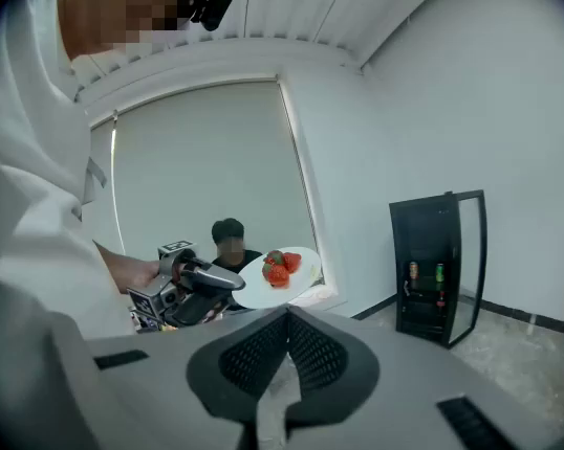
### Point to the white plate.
[300, 280]

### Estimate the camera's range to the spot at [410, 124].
43.9 inches

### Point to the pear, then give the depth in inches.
I can't answer that: there isn't a pear in the photo.

